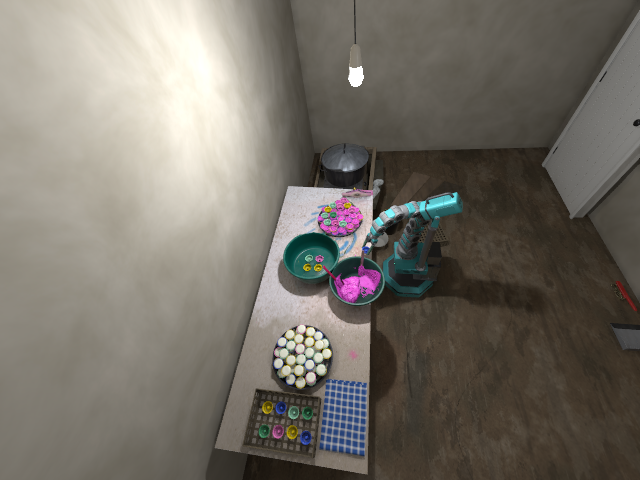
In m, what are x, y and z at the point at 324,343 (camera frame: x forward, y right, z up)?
(1.682, 0.027, -0.632)

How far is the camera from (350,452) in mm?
1368

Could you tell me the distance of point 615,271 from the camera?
2520 millimetres

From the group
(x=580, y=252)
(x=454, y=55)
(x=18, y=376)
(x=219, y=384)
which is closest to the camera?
(x=18, y=376)

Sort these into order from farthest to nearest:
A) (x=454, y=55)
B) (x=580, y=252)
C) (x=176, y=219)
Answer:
1. (x=454, y=55)
2. (x=580, y=252)
3. (x=176, y=219)

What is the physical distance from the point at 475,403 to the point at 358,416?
1159 mm

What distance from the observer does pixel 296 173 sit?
124.04 inches

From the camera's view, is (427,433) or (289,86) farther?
(289,86)

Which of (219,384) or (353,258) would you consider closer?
(219,384)

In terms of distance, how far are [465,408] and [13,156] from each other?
270.0 centimetres

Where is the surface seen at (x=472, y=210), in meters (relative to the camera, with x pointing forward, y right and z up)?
(3.137, 1.736, 0.336)

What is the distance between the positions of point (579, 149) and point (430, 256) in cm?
213.6

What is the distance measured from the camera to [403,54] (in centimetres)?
297.6

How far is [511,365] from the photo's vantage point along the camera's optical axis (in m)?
2.17

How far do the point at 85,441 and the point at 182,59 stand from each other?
4.803ft

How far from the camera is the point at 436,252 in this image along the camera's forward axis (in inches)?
90.05

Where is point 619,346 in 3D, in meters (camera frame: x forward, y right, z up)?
(2.162, 2.350, -0.835)

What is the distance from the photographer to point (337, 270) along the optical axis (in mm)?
1894

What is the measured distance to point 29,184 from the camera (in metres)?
0.68

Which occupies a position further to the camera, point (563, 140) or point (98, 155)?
point (563, 140)

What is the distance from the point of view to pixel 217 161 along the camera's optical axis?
1.52 metres

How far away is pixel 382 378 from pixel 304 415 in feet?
3.16

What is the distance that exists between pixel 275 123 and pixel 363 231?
1224mm
